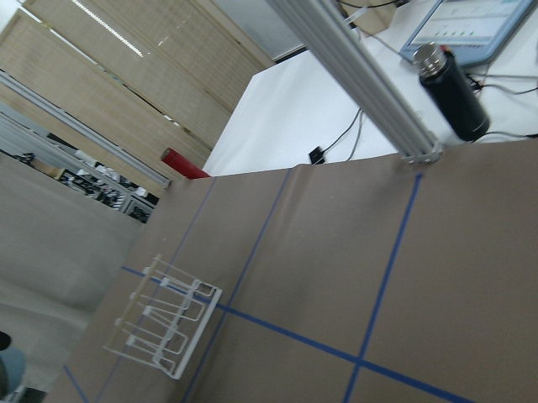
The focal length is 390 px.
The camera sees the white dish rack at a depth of 116.7 cm.
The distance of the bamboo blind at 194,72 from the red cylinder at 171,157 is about 93.6 cm.
